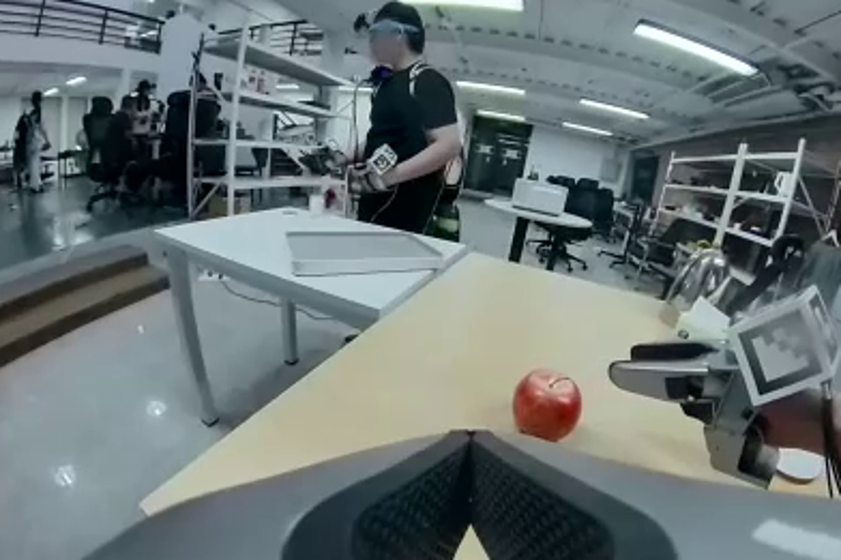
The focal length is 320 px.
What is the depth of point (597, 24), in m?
2.776
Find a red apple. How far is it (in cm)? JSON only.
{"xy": [548, 404], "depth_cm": 32.3}
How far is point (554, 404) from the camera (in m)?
0.322
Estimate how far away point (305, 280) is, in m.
0.619
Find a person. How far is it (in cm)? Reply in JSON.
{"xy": [410, 127], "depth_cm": 116.5}
